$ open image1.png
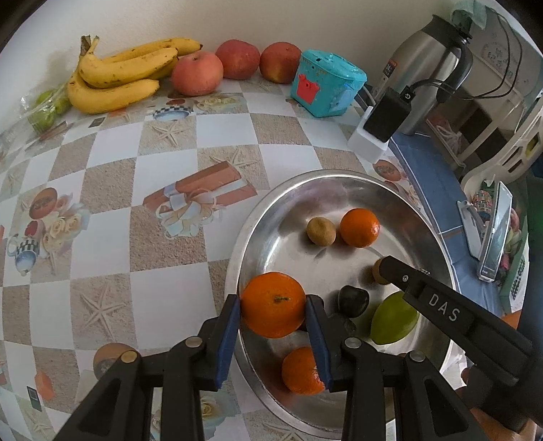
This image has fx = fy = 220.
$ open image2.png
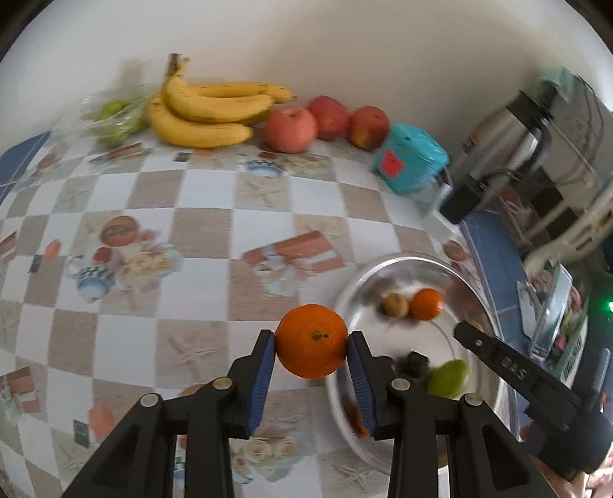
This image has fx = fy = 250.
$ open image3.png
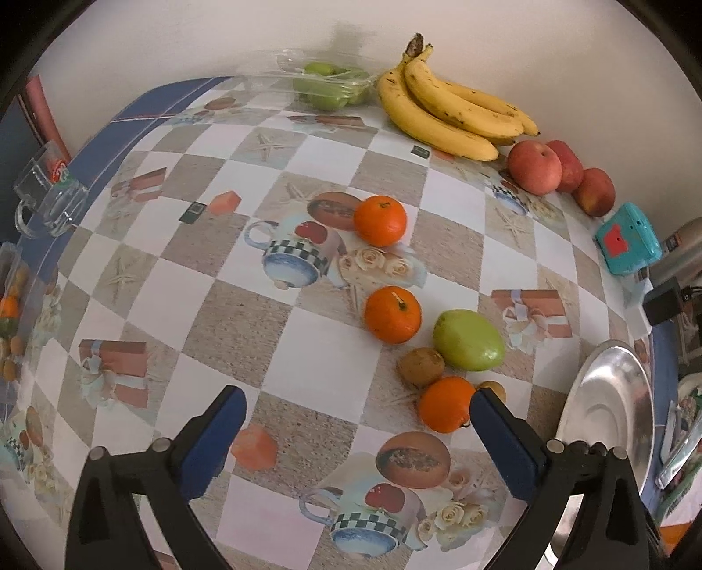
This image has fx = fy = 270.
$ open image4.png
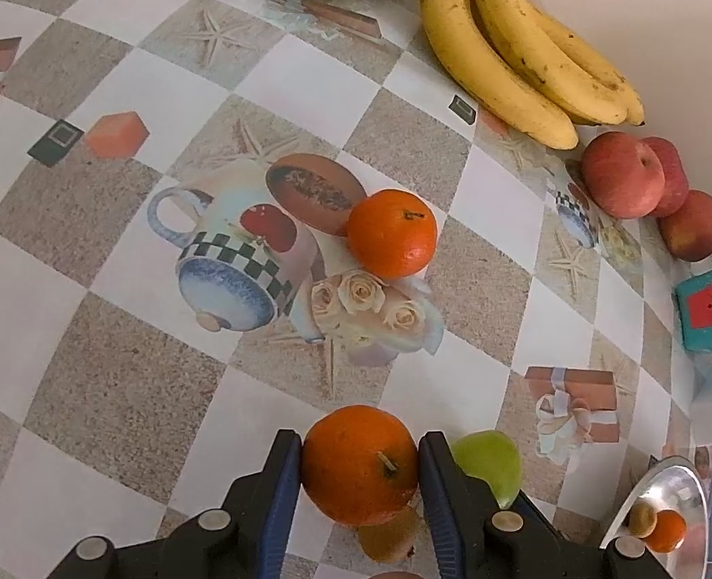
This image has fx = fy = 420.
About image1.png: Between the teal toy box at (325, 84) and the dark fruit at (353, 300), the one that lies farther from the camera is the teal toy box.
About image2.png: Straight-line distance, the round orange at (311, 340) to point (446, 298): 23.8 cm.
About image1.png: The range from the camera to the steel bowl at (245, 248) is 14.6 cm.
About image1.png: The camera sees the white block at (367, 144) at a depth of 26.1 cm.
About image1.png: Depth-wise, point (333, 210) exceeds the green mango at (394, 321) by 6.6 cm.
